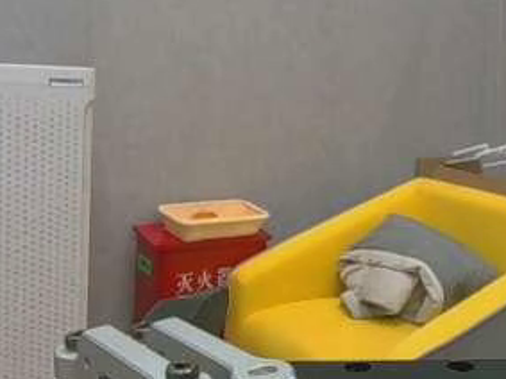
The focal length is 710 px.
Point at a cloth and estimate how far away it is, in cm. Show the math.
Location: (408, 272)
Endpoints: (347, 310), (452, 240)
Apparent span = √((452 - 347)² + (310 - 240)²) = 126 px
Physical span ≈ 35.8 cm
Depth = focal length × physical span / apparent span = 710 × 35.8 / 126 = 201.7 cm
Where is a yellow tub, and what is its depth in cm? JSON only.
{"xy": [288, 315], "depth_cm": 193.9}
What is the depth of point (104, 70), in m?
1.98
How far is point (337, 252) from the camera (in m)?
2.14
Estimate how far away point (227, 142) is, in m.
2.23
